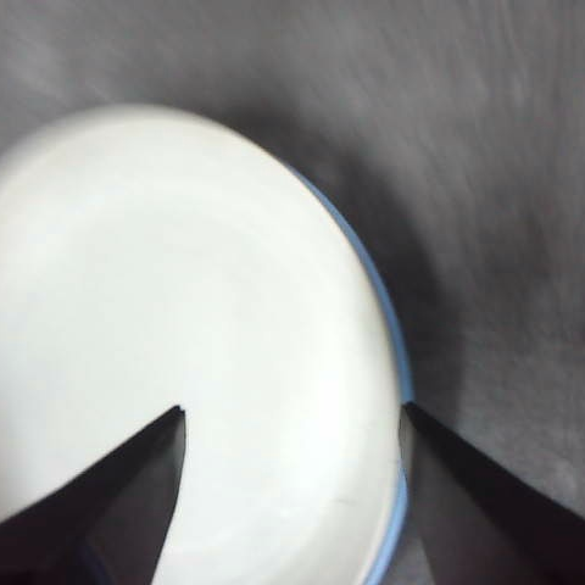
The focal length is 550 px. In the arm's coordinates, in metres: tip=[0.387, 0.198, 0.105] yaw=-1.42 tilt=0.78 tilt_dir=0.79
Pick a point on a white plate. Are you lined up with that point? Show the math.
White plate: at (138, 267)
Going straight down, the gripper lands at: (377, 422)
Gap right in the picture ≈ -0.106 m
Gap up in the picture ≈ 0.063 m
Picture right, in the arm's axes = (cos(yaw), sin(yaw)) = (cos(-1.42), sin(-1.42)) = (0.150, -0.989)
Picture up, in the arm's axes = (-sin(yaw), cos(yaw)) = (0.989, 0.150)
Move = gap right * picture right + gap up * picture up = -0.106 * (0.150, -0.989) + 0.063 * (0.989, 0.150) = (0.046, 0.114) m
Target = tip + move = (0.387, 0.198) + (0.046, 0.114) = (0.433, 0.312) m
Distance to move = sqrt(0.046^2 + 0.114^2) = 0.123 m
Lined up (within 0.02 m)? 0.123 >= 0.02, so no
